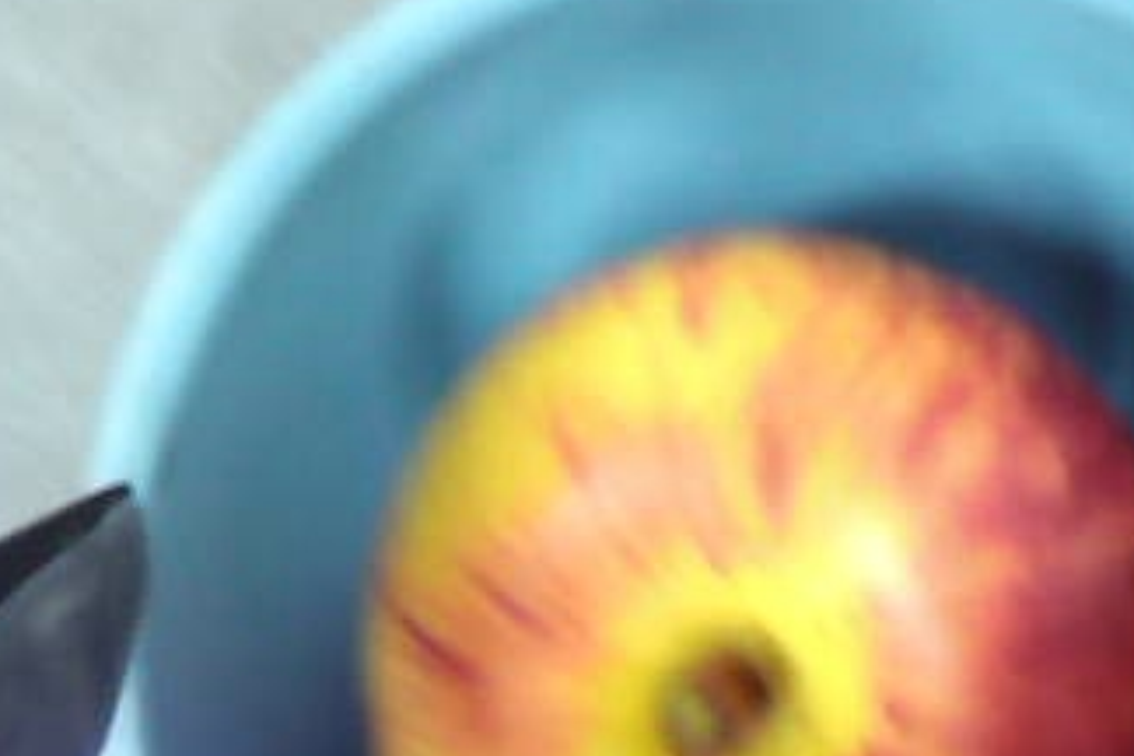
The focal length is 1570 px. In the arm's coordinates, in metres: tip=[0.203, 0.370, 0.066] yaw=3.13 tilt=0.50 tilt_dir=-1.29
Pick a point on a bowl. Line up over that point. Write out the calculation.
Bowl: pixel (351, 211)
Where the gripper would land: (708, 527)
Gap right in the picture ≈ -0.034 m
Gap up in the picture ≈ 0.028 m
Picture right, in the arm's axes = (cos(yaw), sin(yaw)) = (cos(3.13), sin(3.13)) = (-1.000, 0.012)
Picture up, in the arm's axes = (-sin(yaw), cos(yaw)) = (-0.012, -1.000)
Move = gap right × picture right + gap up × picture up = -0.034 × (-1.000, 0.012) + 0.028 × (-0.012, -1.000) = (0.034, -0.028) m
Goal = tip + move = (0.203, 0.370) + (0.034, -0.028) = (0.237, 0.342) m
Length of the move = √(0.034² + (-0.028)²) = 0.044 m
Lined up before moving (within 0.02 m)? 0.044 ≥ 0.02, so no
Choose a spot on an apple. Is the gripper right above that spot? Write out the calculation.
Apple: pixel (789, 666)
Where the gripper would land: (708, 527)
Gap right in the picture ≈ 0.008 m
Gap up in the picture ≈ -0.009 m
Picture right, in the arm's axes = (cos(yaw), sin(yaw)) = (cos(3.13), sin(3.13)) = (-1.000, 0.012)
Picture up, in the arm's axes = (-sin(yaw), cos(yaw)) = (-0.012, -1.000)
Move = gap right × picture right + gap up × picture up = 0.008 × (-1.000, 0.012) + (-0.009) × (-0.012, -1.000) = (-0.008, 0.009) m
Goal = tip + move = (0.203, 0.370) + (-0.008, 0.009) = (0.195, 0.379) m
Length of the move = √((-0.008)² + 0.009²) = 0.012 m
Lined up (within 0.02 m)? 0.012 < 0.02, so yes
